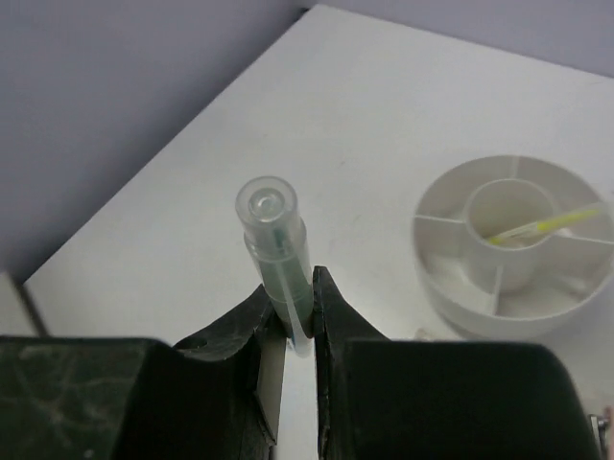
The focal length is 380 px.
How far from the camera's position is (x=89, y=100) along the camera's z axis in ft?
1.857

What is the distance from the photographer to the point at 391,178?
0.464 m

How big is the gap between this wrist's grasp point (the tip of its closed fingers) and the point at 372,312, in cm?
26.0

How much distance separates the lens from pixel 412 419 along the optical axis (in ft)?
0.097

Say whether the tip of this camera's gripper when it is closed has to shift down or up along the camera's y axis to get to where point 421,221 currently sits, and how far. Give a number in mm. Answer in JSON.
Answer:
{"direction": "up", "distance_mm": 24}

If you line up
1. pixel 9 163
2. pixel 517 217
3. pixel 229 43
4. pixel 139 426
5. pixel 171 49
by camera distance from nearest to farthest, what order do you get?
pixel 139 426 → pixel 517 217 → pixel 9 163 → pixel 171 49 → pixel 229 43

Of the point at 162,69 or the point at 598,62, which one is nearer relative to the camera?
the point at 598,62

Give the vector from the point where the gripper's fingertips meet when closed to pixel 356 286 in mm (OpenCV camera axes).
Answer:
(51, 45, 262)

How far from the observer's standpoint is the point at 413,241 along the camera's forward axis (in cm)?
31.4

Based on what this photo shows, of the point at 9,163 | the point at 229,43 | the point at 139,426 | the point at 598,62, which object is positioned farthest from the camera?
the point at 229,43

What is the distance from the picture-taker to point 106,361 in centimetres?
3.3

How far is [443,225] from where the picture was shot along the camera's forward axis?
12.63 inches

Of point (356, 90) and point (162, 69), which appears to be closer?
point (356, 90)

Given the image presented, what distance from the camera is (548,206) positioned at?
273mm

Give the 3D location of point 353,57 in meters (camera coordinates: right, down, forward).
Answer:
(0.061, -0.271, 0.598)

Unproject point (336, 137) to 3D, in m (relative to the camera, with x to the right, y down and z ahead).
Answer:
(0.029, -0.125, 0.525)

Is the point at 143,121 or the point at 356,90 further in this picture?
the point at 143,121

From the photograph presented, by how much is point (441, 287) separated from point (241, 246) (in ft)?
0.845

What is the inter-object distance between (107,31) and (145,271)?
35.4 cm

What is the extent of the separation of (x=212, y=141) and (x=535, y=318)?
0.509m

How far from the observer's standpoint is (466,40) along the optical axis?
1.772 feet

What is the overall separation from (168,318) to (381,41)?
51.8 centimetres

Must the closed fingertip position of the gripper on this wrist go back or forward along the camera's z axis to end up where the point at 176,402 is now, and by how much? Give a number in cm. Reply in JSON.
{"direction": "back", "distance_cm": 10.5}

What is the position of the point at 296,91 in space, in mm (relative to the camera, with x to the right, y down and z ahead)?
(-30, -217, 600)

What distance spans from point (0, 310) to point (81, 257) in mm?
137

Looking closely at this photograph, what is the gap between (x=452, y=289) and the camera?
0.332 meters

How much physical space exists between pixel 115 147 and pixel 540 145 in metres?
0.627
